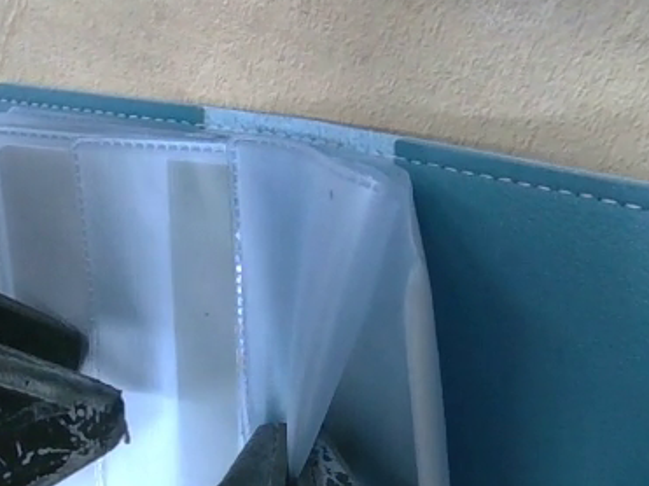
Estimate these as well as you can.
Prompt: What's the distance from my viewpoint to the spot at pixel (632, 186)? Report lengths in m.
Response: 0.111 meters

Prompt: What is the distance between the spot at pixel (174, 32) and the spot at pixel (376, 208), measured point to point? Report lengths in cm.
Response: 5.6 centimeters

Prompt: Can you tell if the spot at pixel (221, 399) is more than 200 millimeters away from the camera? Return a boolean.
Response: False

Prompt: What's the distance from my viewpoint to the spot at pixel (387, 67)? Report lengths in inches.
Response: 5.0 inches

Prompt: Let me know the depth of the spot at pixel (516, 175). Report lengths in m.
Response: 0.119 meters

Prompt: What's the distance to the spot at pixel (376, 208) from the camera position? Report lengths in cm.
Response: 12.0 centimeters

